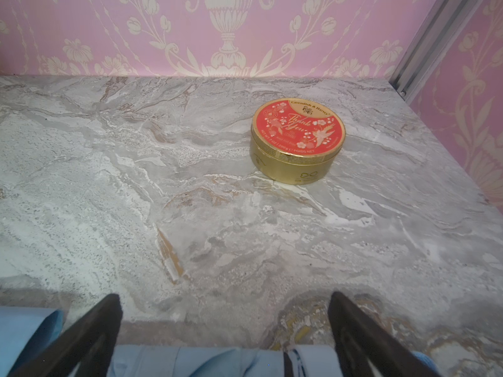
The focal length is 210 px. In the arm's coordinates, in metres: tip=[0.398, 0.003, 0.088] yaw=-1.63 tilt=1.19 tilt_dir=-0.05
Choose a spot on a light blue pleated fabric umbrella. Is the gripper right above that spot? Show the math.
Light blue pleated fabric umbrella: pixel (213, 362)
Going straight down, the gripper lands at: (222, 335)
Error right in the picture ≈ -0.005 m
Error up in the picture ≈ -0.017 m
Picture right, in the arm's axes = (cos(yaw), sin(yaw)) = (cos(-1.63), sin(-1.63)) = (-0.059, -0.998)
Picture up, in the arm's axes = (-sin(yaw), cos(yaw)) = (0.998, -0.059)
Move = error right · picture right + error up · picture up = -0.005 · (-0.059, -0.998) + (-0.017) · (0.998, -0.059) = (-0.017, 0.006) m
Goal = tip + move = (0.398, 0.003) + (-0.017, 0.006) = (0.381, 0.009) m
Length of the move = √((-0.017)² + 0.006²) = 0.018 m
Lined up (within 0.02 m)? 0.018 < 0.02, so yes
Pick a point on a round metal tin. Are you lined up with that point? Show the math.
Round metal tin: pixel (298, 140)
Going straight down, the gripper lands at: (222, 335)
Error right in the picture ≈ 0.076 m
Error up in the picture ≈ 0.149 m
Picture right, in the arm's axes = (cos(yaw), sin(yaw)) = (cos(-1.63), sin(-1.63)) = (-0.059, -0.998)
Picture up, in the arm's axes = (-sin(yaw), cos(yaw)) = (0.998, -0.059)
Move = error right · picture right + error up · picture up = 0.076 · (-0.059, -0.998) + 0.149 · (0.998, -0.059) = (0.144, -0.085) m
Goal = tip + move = (0.398, 0.003) + (0.144, -0.085) = (0.542, -0.082) m
Length of the move = √(0.144² + (-0.085)²) = 0.167 m
Lined up (within 0.02 m)? 0.167 ≥ 0.02, so no
